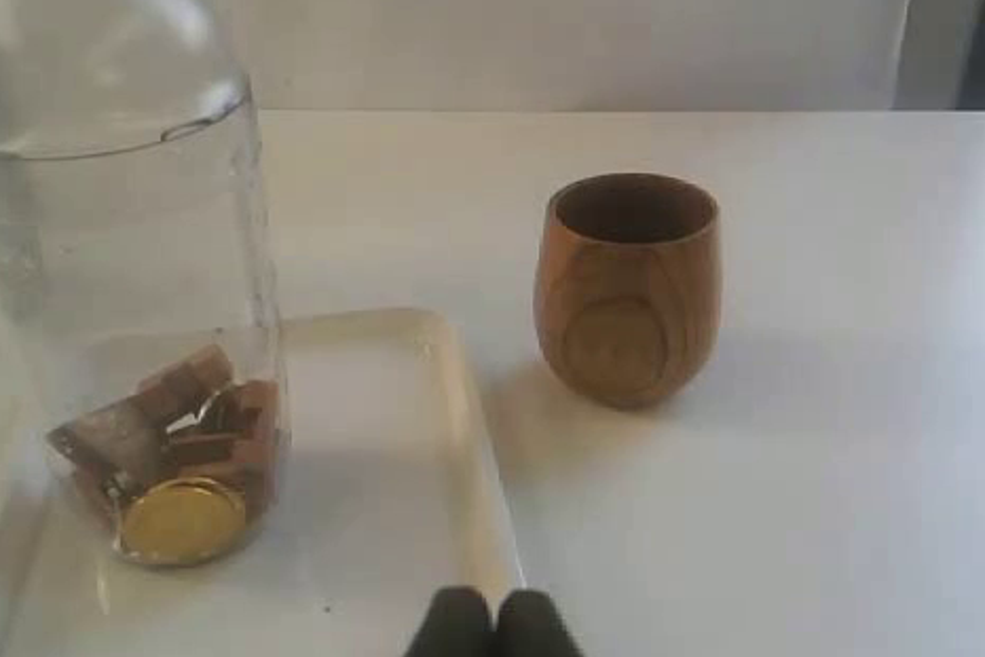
For this image, determine the depth of the white tray. Use inches.

13 inches

depth from camera for the wooden cup
Use inches.

16 inches

Set the gripper width for the wooden cup: how wide is it? Use inches.

3 inches

